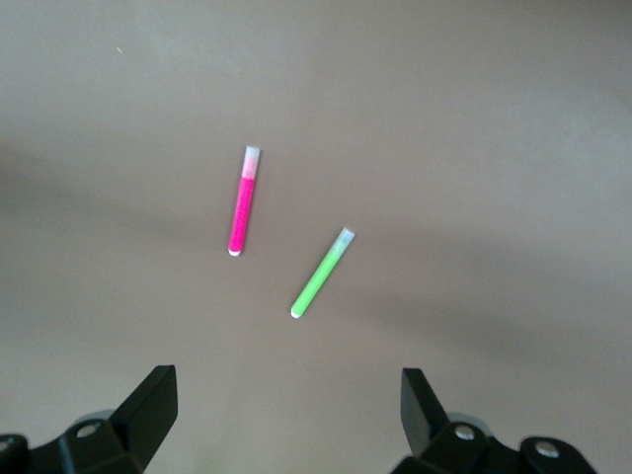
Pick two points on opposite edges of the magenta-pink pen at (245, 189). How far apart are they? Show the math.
Physical size ≈ 13.3 cm
Endpoints: (234, 255), (253, 147)
Apparent size = sqrt((253 - 234)^2 + (255 - 147)^2) = 110 px
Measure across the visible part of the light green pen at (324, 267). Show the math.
Physical size ≈ 13.2 cm
Endpoints: (293, 316), (350, 230)
Apparent size = sqrt((350 - 293)^2 + (316 - 230)^2) = 103 px
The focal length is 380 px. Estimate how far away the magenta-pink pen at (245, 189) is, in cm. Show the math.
Depth = focal length * physical size / apparent size = 380 * 13.3 / 110 = 45.9 cm
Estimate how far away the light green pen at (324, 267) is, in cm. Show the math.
Depth = focal length * physical size / apparent size = 380 * 13.2 / 103 = 48.7 cm
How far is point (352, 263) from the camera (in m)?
0.474
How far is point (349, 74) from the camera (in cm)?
41.7
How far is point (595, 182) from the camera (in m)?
0.431
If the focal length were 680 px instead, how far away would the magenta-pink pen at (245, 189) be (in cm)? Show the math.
Depth = focal length * physical size / apparent size = 680 * 13.3 / 110 = 82.2 cm
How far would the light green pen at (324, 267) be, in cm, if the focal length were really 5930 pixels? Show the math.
Depth = focal length * physical size / apparent size = 5930 * 13.2 / 103 = 760.0 cm
